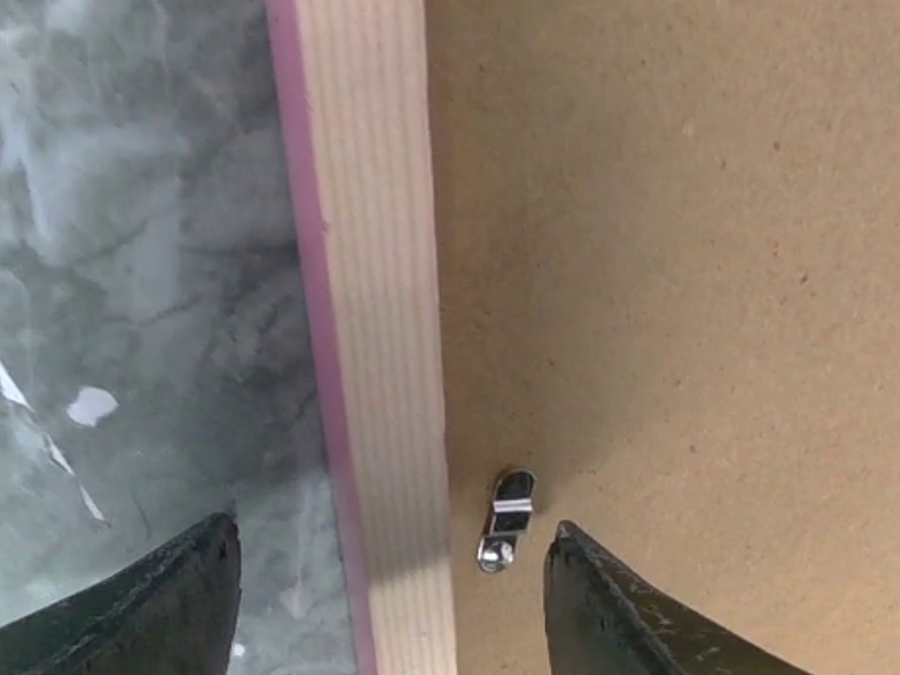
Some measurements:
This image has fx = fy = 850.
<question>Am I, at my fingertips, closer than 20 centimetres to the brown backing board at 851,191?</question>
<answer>Yep.</answer>
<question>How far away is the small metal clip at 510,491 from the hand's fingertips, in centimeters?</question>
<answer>2.3</answer>
